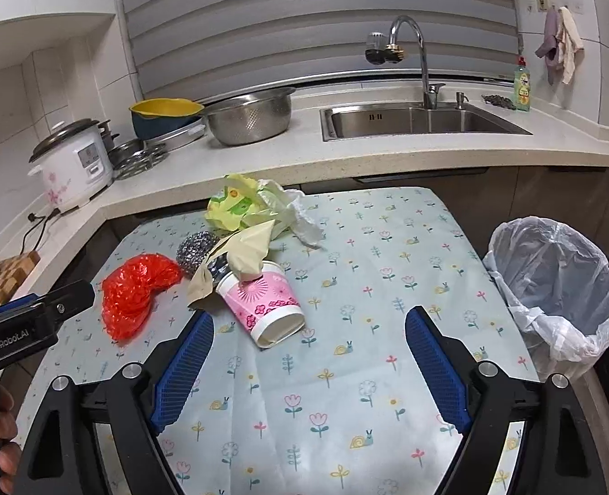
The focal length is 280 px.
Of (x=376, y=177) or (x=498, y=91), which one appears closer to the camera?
(x=376, y=177)

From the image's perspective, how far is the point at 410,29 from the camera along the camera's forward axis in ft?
2.534

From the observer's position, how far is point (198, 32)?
31.17 inches

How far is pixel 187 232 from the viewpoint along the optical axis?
52.5 centimetres

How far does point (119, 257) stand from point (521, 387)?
0.638 metres

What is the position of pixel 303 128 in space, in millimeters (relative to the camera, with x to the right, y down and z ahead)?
(-4, -320, 714)

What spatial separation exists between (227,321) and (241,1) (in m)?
1.076

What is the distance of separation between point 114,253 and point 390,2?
1.189m

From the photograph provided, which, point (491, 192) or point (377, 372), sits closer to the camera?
point (377, 372)

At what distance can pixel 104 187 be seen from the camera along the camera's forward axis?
2.285 feet

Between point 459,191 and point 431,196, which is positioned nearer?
point 431,196

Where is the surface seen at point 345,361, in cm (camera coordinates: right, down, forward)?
(3.9, 11.0, 25.5)

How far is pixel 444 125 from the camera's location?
84.1 cm

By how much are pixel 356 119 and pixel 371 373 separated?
873 millimetres

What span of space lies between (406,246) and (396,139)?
288 mm

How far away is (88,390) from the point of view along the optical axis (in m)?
0.064

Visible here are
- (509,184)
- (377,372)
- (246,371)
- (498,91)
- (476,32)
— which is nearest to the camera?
(377,372)

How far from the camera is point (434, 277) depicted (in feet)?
1.038

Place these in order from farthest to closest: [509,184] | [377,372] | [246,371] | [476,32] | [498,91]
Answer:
[498,91]
[476,32]
[509,184]
[246,371]
[377,372]

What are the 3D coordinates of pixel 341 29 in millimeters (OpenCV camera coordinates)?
(132, -792, 798)

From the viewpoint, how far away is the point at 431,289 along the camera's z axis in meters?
0.303

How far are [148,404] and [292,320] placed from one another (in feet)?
0.725

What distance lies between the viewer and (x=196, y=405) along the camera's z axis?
0.236 m
